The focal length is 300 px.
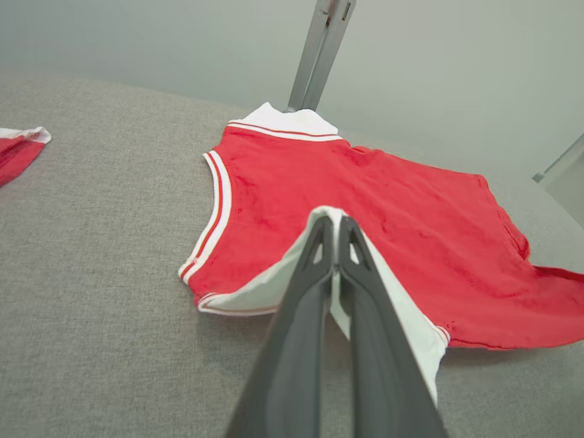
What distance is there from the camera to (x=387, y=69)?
2.295 ft

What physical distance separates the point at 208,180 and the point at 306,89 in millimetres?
515

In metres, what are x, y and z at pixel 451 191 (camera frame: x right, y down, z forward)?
(0.241, -0.041, 0.422)

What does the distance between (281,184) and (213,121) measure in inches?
5.46

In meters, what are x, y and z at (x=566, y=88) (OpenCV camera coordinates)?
(0.828, -0.397, 0.774)

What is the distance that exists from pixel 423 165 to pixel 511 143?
0.729 meters

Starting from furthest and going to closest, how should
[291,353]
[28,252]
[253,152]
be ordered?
1. [253,152]
2. [28,252]
3. [291,353]

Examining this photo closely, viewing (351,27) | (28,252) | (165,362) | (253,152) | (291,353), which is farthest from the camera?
(351,27)

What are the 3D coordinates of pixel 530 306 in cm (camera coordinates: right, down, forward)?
(25.4, 9.5, 28.8)

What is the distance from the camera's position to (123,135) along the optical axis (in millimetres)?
323

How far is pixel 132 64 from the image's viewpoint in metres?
0.645

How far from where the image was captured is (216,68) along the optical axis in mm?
667

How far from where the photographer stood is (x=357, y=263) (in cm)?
8.5

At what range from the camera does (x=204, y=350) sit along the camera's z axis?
21.1 centimetres

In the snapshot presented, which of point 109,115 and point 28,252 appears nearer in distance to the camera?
point 28,252

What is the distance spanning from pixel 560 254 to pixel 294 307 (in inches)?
21.75

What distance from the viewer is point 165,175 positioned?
0.298 meters

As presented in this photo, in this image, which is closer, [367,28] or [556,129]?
[367,28]

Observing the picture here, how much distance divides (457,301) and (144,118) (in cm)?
39.7

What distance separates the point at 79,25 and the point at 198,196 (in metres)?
0.558

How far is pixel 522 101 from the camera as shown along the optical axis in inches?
31.42

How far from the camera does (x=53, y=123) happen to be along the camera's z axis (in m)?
0.310

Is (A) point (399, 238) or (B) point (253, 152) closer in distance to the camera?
(A) point (399, 238)
